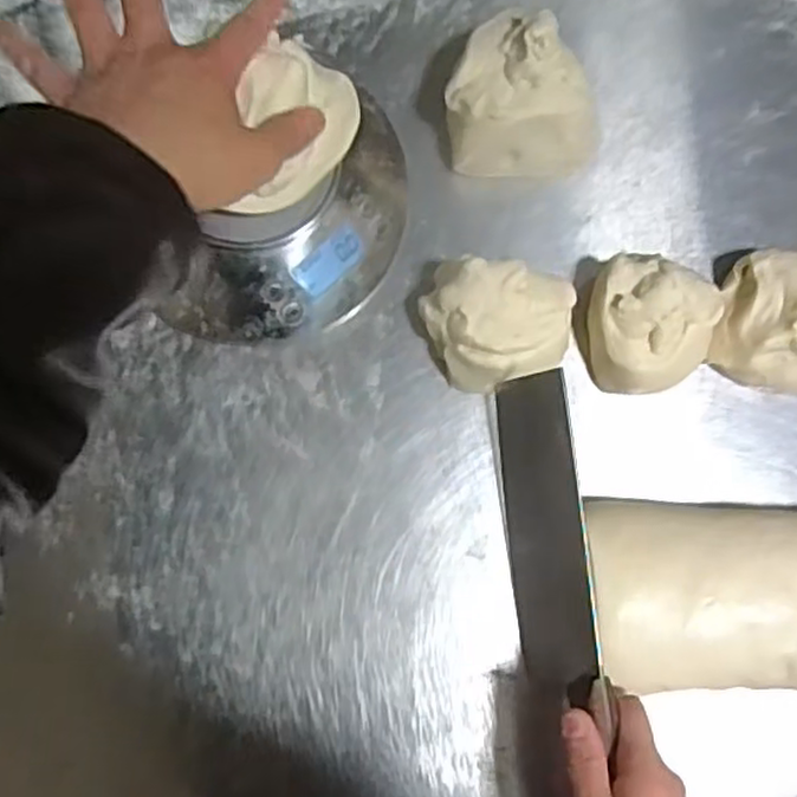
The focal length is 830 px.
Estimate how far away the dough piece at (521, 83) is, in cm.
51.7
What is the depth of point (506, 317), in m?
0.493
